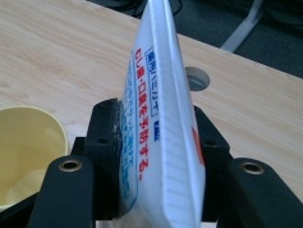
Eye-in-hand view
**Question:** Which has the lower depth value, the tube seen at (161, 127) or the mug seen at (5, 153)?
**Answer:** the tube

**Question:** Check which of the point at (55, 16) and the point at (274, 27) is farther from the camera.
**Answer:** the point at (274, 27)

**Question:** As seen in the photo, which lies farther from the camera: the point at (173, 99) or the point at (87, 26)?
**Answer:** the point at (87, 26)

